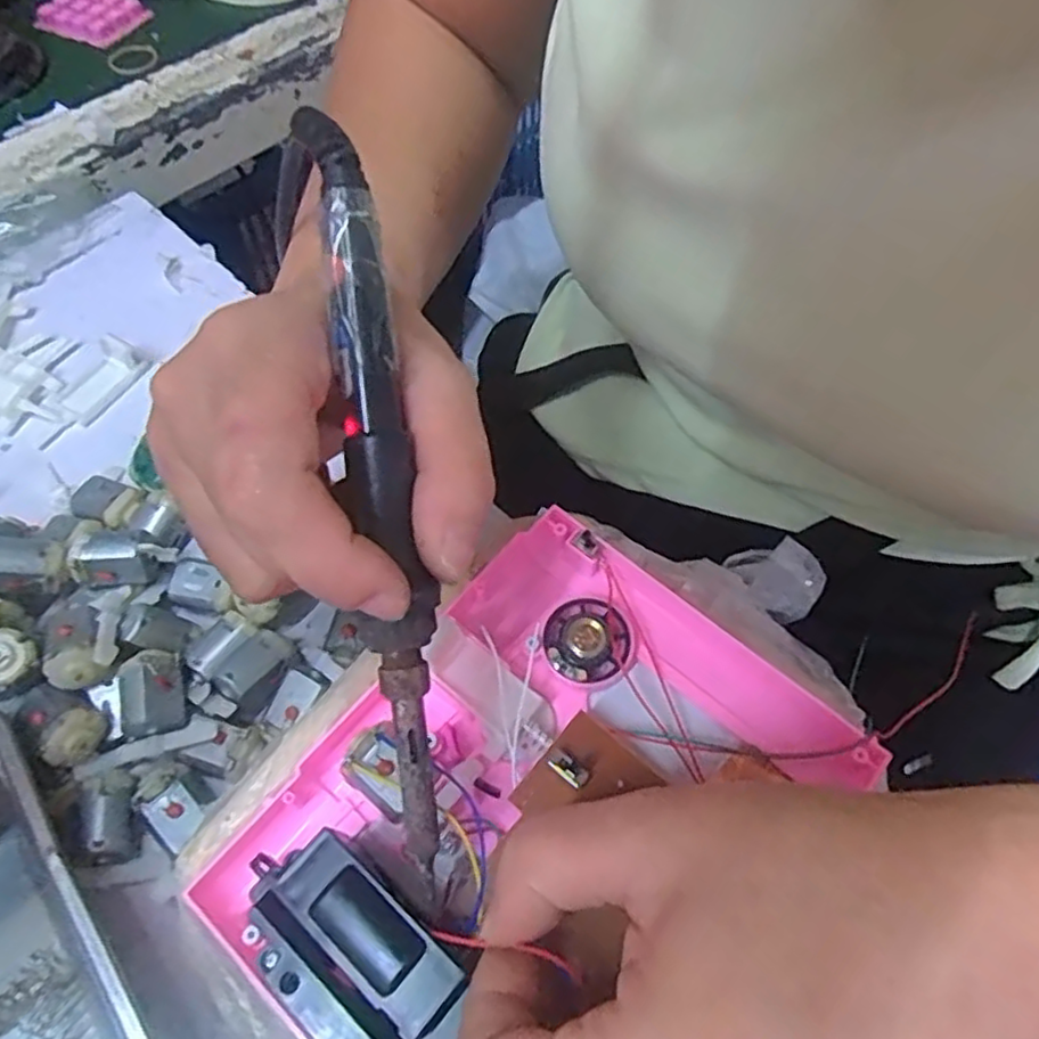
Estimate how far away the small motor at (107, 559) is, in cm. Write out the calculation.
Edge pixels: (69, 567), (153, 561)
Actual size ≈ 3.1 cm
Size in pixels = √((153 - 69)² + (567 - 561)²) = 84 px
Focal length ≈ 750 px
Depth = focal length · actual size / size in pixels = 750 · 3.1 / 84 = 27.7 cm
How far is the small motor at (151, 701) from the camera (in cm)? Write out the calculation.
Edge pixels: (147, 650), (147, 736)
Actual size ≈ 2.9 cm
Size in pixels = 736 - 650 = 86 px
Depth = focal length · actual size / size in pixels = 750 · 2.9 / 86 = 25.3 cm
